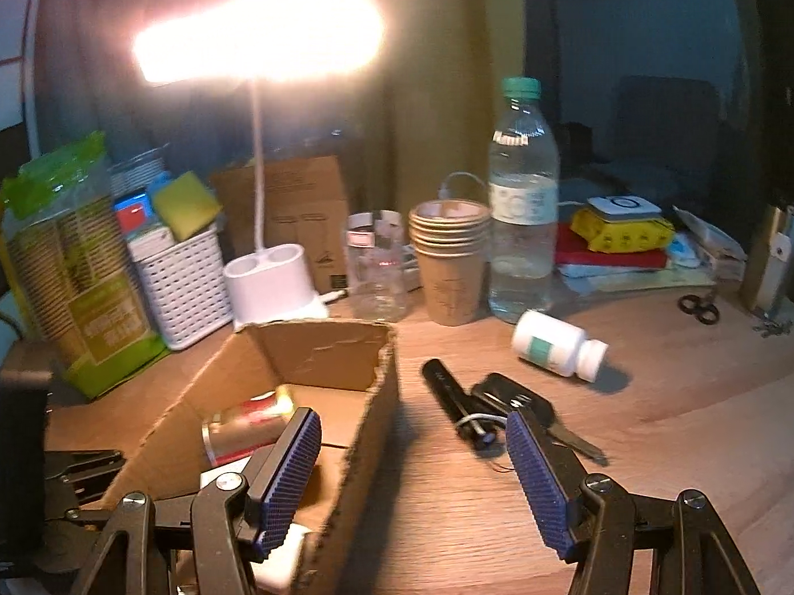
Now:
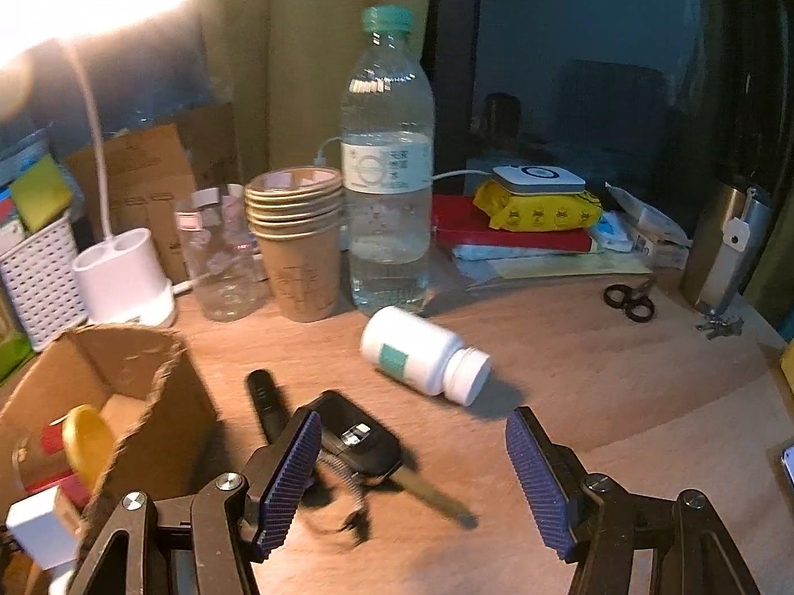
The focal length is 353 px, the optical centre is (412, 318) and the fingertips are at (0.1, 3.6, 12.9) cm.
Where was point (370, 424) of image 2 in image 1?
[528, 395]
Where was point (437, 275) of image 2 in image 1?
[550, 289]
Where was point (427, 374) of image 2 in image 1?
[566, 358]
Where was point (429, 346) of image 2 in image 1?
[567, 337]
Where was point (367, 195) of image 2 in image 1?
[513, 225]
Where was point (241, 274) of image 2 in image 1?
[390, 286]
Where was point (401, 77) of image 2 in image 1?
[535, 134]
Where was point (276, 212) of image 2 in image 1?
[439, 236]
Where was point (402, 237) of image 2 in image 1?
[537, 258]
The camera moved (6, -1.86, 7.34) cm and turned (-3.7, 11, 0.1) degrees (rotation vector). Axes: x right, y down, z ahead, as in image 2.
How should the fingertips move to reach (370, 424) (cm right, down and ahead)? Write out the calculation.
In image 1: (528, 395)
Lens distortion: too large to triangulate
Depth by eye ≈ 18.6 cm
Right of the camera ≈ -2.3 cm
Down from the camera ≈ 5.8 cm
Offset = (right, down, depth) - fingertips = (-2.3, 5.8, 18.6) - (0.1, 3.6, 12.9) = (-2.4, 2.2, 5.7) cm
Would closing now pinch that exact spot? no
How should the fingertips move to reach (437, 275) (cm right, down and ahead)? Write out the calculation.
In image 1: (550, 289)
Lens distortion: too large to triangulate
Depth by eye ≈ 34.2 cm
Right of the camera = (x - centre x) · depth / focal length = (437 - 412) · 34.2 / 353 = 2.4 cm
Down from the camera = (y - centre y) · depth / focal length = (275 - 318) · 34.2 / 353 = -4.2 cm
Offset = (right, down, depth) - fingertips = (2.4, -4.2, 34.2) - (0.1, 3.6, 12.9) = (2.3, -7.8, 21.3) cm
Would closing now pinch that exact spot? no
